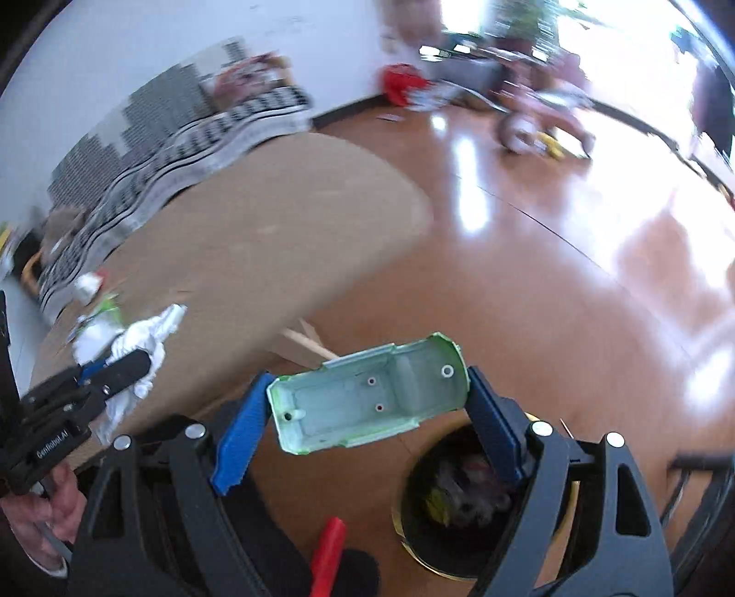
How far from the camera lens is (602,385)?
0.50 meters

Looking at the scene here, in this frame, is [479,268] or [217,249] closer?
[217,249]

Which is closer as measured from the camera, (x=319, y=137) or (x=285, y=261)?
(x=285, y=261)

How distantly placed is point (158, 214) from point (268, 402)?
0.66 m

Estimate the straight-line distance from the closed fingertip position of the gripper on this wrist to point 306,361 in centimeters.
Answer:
35.1

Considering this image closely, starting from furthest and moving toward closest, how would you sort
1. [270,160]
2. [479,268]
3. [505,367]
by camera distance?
1. [479,268]
2. [505,367]
3. [270,160]

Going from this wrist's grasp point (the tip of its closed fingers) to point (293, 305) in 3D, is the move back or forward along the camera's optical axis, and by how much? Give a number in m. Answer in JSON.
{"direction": "forward", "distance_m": 0.127}

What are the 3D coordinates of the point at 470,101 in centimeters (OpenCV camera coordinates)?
(72.9, -144.4, 156.0)

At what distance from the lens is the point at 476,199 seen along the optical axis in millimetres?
967

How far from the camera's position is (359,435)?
96mm

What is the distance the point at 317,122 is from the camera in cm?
173.4

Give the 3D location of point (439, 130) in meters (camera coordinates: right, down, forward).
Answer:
(0.412, -1.006, 1.396)

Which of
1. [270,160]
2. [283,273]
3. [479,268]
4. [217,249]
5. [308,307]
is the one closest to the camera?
[308,307]

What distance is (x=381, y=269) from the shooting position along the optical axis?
27.9cm

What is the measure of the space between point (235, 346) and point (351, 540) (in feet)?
1.73

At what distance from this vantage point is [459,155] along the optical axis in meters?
1.18

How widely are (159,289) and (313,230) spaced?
9.96 inches

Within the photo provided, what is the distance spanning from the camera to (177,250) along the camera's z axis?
37.7 cm

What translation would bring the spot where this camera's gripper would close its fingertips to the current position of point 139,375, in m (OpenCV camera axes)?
(-0.152, 0.012, 0.006)

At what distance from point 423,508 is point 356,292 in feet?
1.97

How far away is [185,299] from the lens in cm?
30.0

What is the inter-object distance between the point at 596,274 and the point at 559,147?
89.3 cm

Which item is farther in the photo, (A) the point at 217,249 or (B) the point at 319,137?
(B) the point at 319,137

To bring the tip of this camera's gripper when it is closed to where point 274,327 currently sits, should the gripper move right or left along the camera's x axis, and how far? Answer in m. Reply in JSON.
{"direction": "left", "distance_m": 0.088}

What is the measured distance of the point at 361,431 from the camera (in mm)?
97

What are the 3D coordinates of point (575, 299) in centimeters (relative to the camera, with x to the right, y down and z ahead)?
(59.5, -0.6, 65.2)

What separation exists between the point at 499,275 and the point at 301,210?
62.2cm
